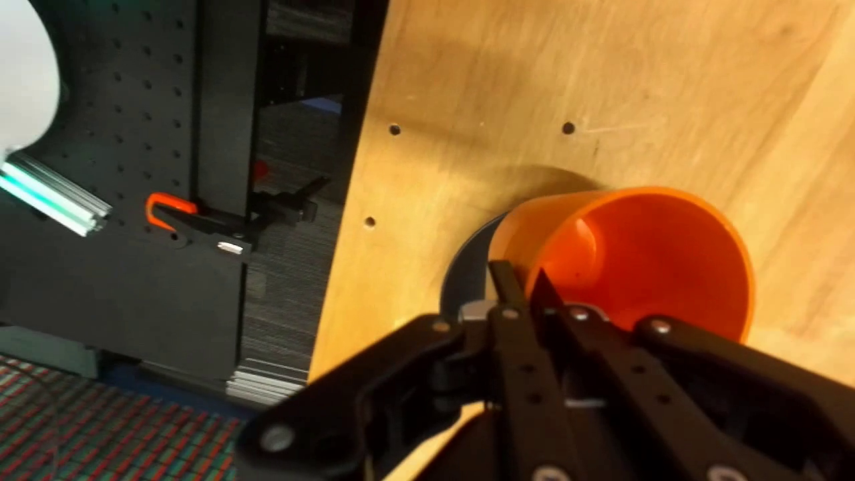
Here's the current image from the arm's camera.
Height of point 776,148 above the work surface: 0 mm
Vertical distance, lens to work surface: 380 mm
